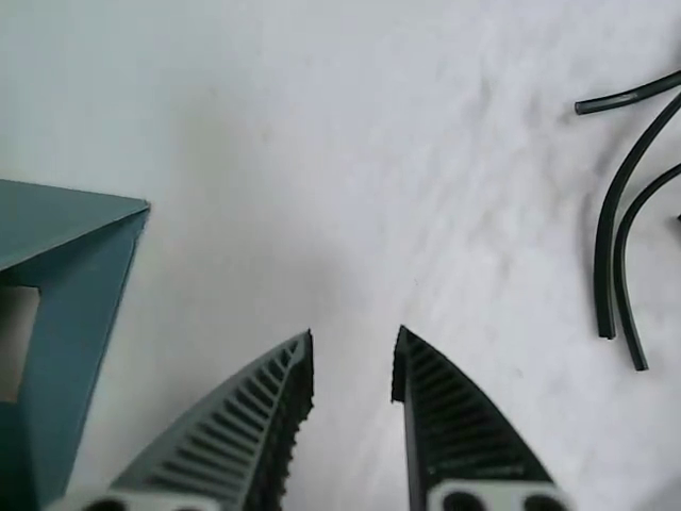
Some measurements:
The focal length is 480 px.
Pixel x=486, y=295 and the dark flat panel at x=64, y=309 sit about 18.2cm from each other.
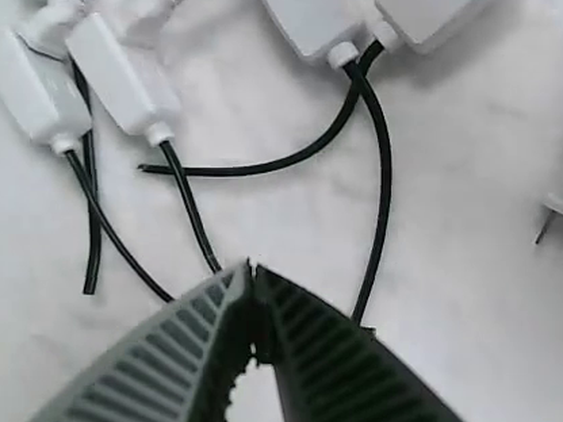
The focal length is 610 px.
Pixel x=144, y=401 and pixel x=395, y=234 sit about 16.2cm from each other.
